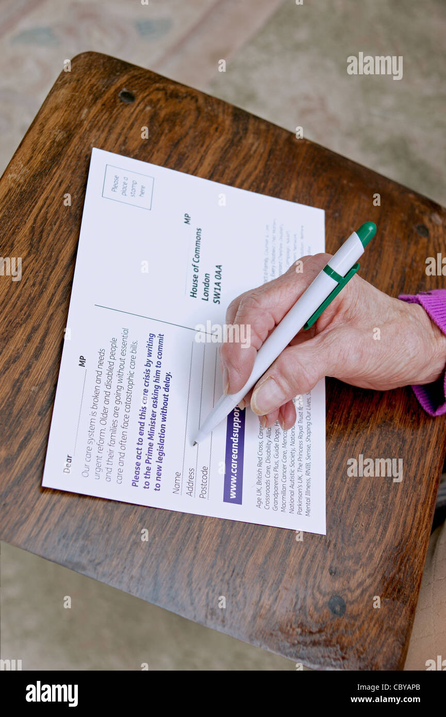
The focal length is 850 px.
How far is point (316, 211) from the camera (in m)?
0.490
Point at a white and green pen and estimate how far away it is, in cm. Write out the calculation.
Location: (297, 318)
Opposite edges: (196, 443), (374, 226)
Apparent size = √((374 - 196)² + (443 - 226)²) = 281 px
Actual size ≈ 13.4 cm
Distance from the camera = focal length × actual size / apparent size = 850 × 13.4 / 281 = 40.5 cm
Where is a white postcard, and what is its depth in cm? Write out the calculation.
Location: (163, 352)
Opposite edges: (154, 165), (197, 512)
Apparent size = √((197 - 154)² + (512 - 165)²) = 350 px
Actual size ≈ 17.4 cm
Distance from the camera = focal length × actual size / apparent size = 850 × 17.4 / 350 = 42.3 cm
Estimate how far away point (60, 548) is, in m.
0.377
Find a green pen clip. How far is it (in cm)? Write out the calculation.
Location: (333, 292)
Opposite edges: (304, 330), (356, 262)
Apparent size = √((356 - 304)² + (330 - 262)²) = 86 px
Actual size ≈ 4.1 cm
Distance from the camera = focal length × actual size / apparent size = 850 × 4.1 / 86 = 40.5 cm
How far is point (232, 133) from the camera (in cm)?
49.1
